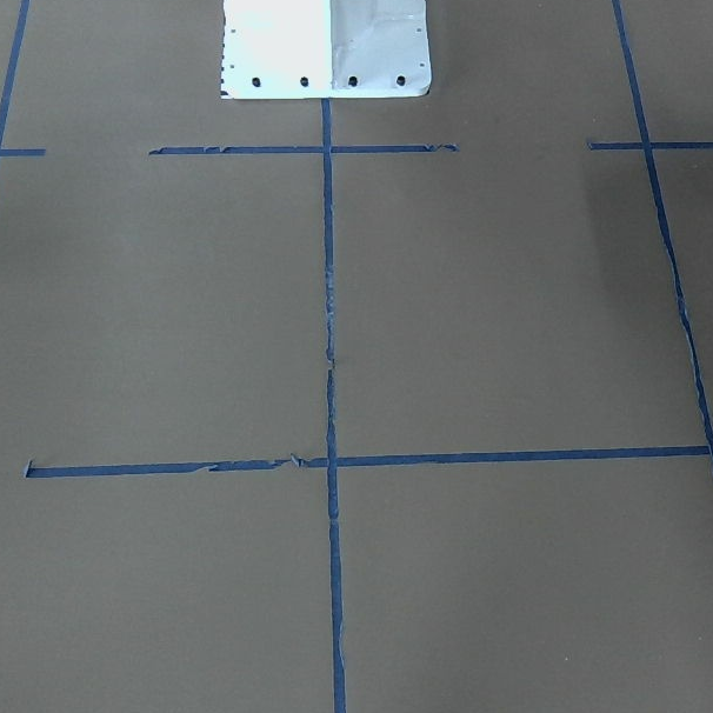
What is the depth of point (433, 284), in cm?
92.5
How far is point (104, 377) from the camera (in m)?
0.865
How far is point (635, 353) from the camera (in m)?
0.901
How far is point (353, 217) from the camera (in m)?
0.961
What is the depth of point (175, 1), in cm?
108.3
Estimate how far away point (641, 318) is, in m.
0.923
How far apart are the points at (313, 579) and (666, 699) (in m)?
0.348
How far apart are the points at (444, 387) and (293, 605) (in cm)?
27.3
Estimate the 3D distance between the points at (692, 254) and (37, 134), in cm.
80.0
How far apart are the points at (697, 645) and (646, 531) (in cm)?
11.4
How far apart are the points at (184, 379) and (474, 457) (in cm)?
31.8
